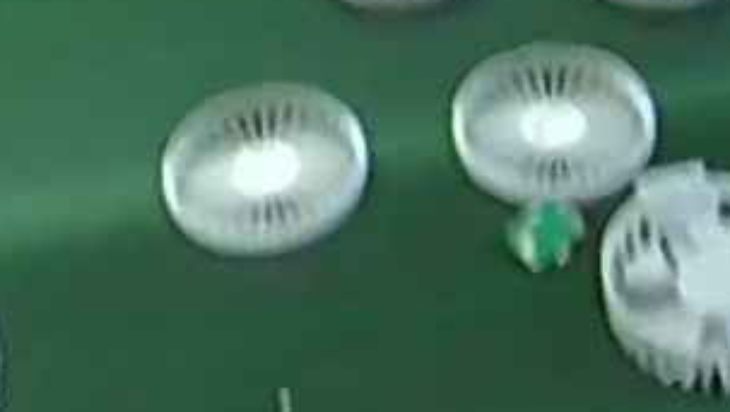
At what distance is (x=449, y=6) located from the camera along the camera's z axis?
0.78 m

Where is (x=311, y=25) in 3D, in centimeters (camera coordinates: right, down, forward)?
(-2.6, -9.0, 77.4)

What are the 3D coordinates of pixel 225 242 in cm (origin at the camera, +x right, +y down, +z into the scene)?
(-6.0, 1.6, 67.0)

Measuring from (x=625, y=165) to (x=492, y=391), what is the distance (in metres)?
0.13

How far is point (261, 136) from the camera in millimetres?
705

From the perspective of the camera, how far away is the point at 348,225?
680 mm

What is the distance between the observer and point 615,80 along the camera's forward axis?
0.71 metres

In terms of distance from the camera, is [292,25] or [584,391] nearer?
[584,391]

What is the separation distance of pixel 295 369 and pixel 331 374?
1.5 cm

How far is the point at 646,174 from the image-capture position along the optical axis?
0.64m

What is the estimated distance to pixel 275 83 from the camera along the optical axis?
726 mm

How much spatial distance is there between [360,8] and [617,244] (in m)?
0.23

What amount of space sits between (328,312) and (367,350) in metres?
0.03

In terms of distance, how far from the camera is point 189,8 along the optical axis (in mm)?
789

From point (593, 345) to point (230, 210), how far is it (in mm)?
174

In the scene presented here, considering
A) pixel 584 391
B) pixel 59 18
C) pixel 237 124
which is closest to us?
pixel 584 391

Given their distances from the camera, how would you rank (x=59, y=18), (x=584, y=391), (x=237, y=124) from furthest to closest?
1. (x=59, y=18)
2. (x=237, y=124)
3. (x=584, y=391)

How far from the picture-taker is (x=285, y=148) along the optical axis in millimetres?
698

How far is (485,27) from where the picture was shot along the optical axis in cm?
76.9

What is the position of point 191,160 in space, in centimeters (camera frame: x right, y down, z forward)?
(-7.8, -2.1, 70.6)

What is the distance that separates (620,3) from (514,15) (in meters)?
0.05

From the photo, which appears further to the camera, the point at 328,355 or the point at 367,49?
the point at 367,49
